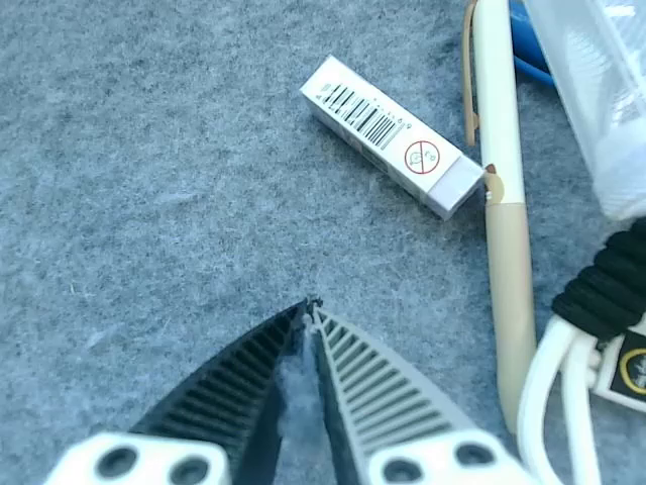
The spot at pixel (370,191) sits 0.144 m from the camera.
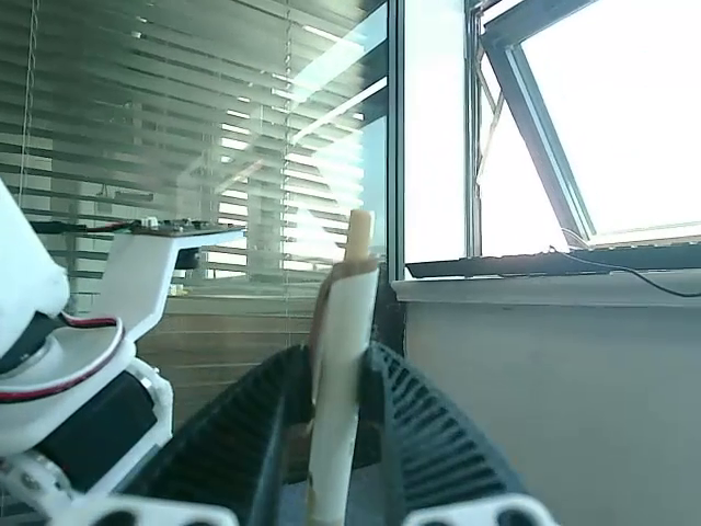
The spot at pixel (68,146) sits 0.606 m from the camera.
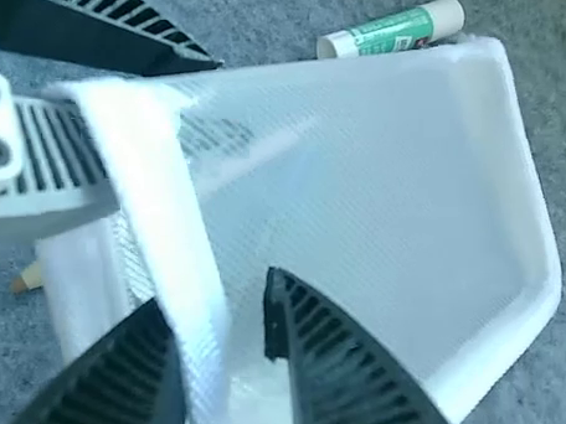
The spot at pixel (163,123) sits 0.118 m from the camera.
